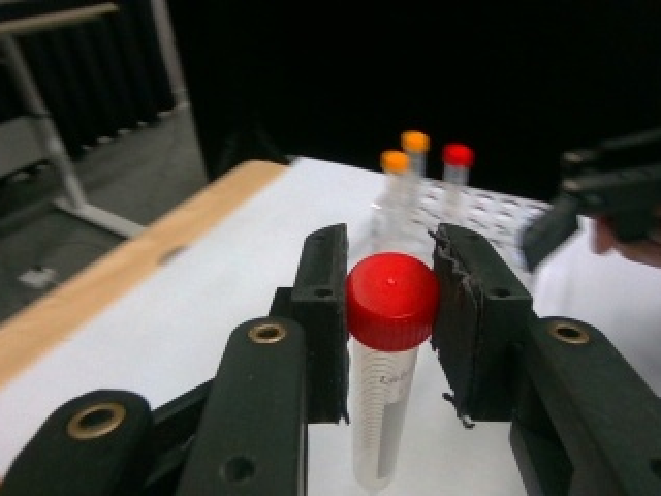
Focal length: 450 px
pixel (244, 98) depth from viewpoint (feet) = 4.9
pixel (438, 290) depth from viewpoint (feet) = 0.3
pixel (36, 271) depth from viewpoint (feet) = 4.8
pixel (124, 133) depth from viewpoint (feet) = 7.8
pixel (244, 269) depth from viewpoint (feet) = 1.5
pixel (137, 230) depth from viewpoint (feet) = 5.2
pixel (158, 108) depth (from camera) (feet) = 8.2
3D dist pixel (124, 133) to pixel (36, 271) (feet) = 3.8
